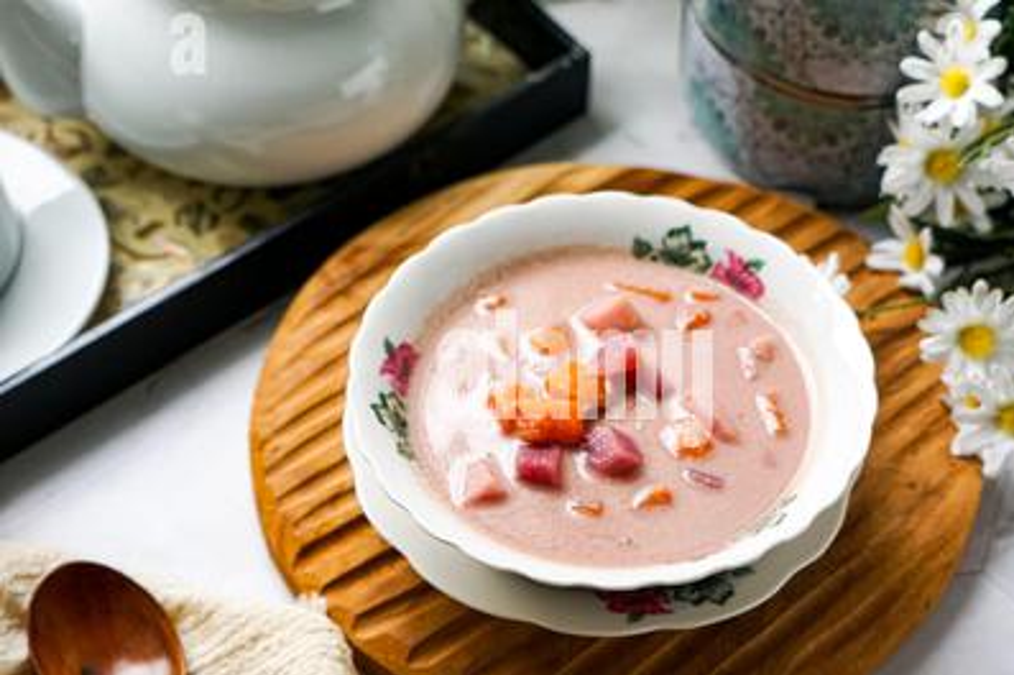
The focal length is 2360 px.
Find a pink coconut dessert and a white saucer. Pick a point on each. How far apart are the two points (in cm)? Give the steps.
Pink coconut dessert: pixel (609, 410), depth ≈ 72.8 cm
White saucer: pixel (583, 599), depth ≈ 70.2 cm
Gap in the image plane ≈ 5.7 cm
Depth gap = 72.8 - 70.2 = 2.6 cm
Distance = √(gap in the image plane² + depth gap²) = √(5.7² + 2.6²) = 6.3 cm
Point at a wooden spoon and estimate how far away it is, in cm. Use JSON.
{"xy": [111, 660], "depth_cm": 69.7}
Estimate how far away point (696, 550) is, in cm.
69.9
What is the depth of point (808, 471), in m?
0.715
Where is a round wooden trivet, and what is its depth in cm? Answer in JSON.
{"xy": [609, 671], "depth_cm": 71.2}
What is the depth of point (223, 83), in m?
0.762
